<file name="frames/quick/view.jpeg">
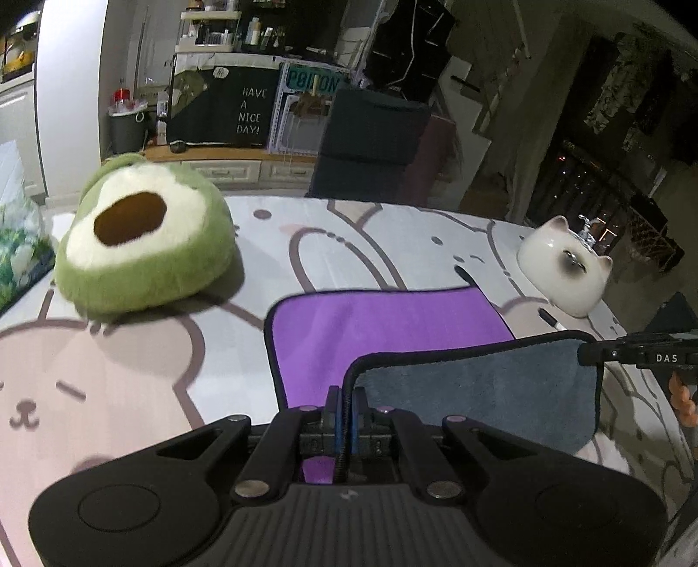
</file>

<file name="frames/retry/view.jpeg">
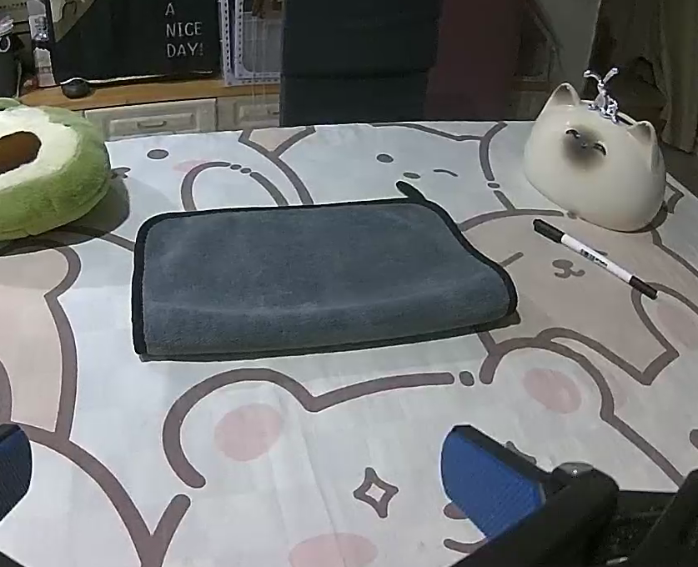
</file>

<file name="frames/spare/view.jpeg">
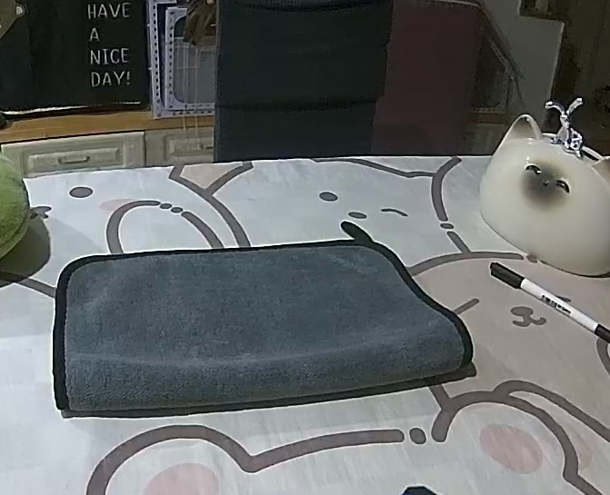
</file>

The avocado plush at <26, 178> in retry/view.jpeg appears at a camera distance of 18.9 inches.
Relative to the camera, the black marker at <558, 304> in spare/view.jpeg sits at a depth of 23.6 inches.
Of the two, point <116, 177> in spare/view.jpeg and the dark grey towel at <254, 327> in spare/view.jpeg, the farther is point <116, 177> in spare/view.jpeg.
